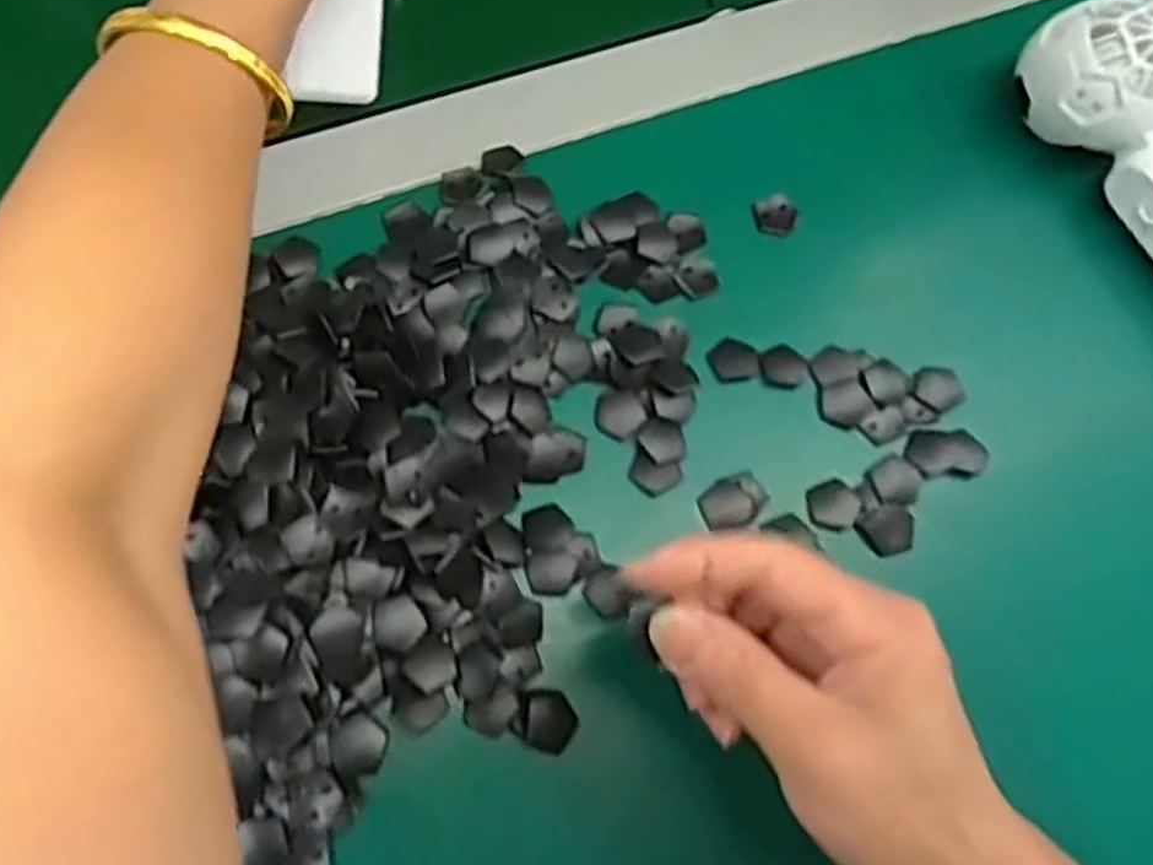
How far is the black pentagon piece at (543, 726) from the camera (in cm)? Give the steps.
Edges: (546, 688), (546, 755)
True size ≈ 2.3 cm
Size in pixels = 755 - 688 = 67 px
Focal length ≈ 950 px
Depth = focal length * true size / size in pixels = 950 * 2.3 / 67 = 32.6 cm
